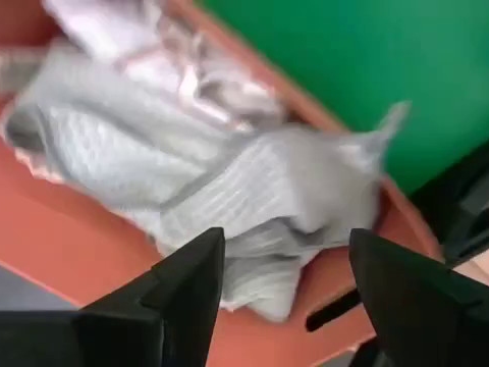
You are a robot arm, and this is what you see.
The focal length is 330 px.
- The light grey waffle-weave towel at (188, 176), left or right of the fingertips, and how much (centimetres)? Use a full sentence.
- With respect to the gripper tips, the lateral displacement of the light grey waffle-weave towel at (188, 176) is 5.4 centimetres left.
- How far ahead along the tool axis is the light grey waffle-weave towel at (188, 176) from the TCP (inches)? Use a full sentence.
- Along the gripper's pointing direction, the light grey waffle-weave towel at (188, 176) lies ahead of the fingertips by 3.5 inches.
